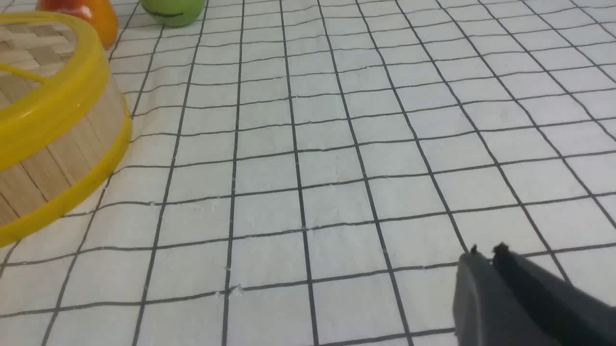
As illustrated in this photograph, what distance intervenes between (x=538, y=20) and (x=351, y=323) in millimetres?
415

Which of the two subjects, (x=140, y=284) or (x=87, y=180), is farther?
(x=87, y=180)

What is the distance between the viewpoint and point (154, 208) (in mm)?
310

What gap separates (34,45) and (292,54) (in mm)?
234

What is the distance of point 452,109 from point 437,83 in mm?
42

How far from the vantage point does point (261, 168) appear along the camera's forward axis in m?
0.334

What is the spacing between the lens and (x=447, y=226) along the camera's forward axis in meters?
0.281

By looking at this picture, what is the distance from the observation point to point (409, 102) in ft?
1.260

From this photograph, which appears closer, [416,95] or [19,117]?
[19,117]

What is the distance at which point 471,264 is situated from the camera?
101 millimetres

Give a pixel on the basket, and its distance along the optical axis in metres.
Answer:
(62, 158), 0.299 metres

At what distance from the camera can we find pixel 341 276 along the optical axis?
259 millimetres

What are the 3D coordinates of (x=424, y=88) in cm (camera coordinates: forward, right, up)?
(39.8, 9.8, 8.4)

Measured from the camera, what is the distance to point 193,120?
0.387 m

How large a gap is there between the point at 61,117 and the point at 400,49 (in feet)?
1.044

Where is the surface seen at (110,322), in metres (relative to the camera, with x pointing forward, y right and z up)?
(0.247, -0.116, -0.080)

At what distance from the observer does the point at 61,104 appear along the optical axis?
0.288 meters

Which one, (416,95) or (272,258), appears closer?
(272,258)
